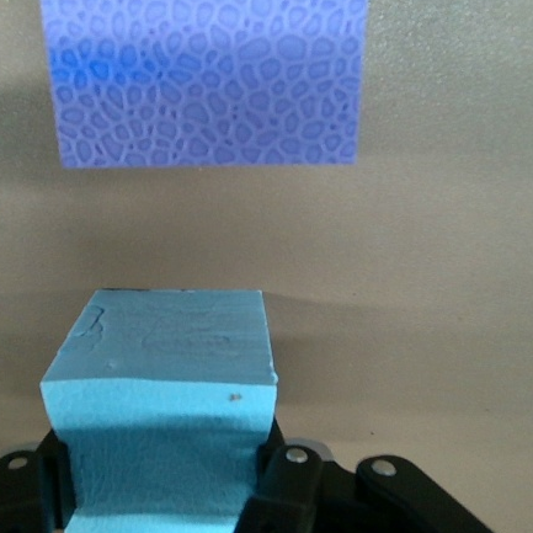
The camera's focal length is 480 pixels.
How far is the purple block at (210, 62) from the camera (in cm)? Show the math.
Actual size: about 8.5 cm
Edges: (48, 62), (362, 62)
Size in pixels = 362 - 48 = 314 px
Depth = focal length * actual size / size in pixels = 480 * 8.5 / 314 = 13.0 cm
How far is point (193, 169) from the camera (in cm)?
15.1
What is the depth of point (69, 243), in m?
0.163
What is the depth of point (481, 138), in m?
0.140
